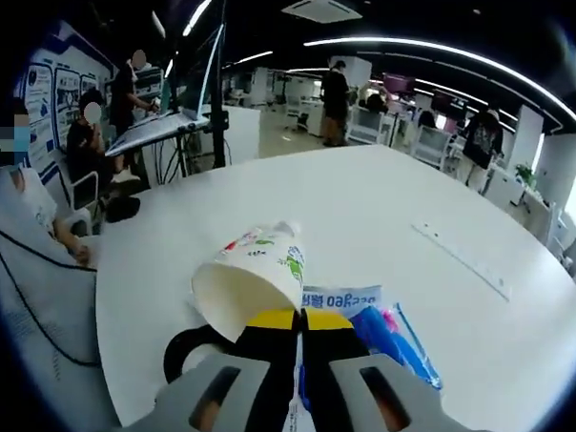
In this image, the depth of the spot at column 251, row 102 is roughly 5.03 m.
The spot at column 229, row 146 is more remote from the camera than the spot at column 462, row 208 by 1.49 m.
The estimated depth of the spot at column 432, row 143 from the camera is 1.97 m.
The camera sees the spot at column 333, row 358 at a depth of 0.06 m.
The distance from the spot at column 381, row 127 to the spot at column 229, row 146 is 1.97 m.
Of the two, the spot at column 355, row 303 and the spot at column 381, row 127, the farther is the spot at column 381, row 127.
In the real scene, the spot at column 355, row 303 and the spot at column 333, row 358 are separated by 0.16 m, point to point.
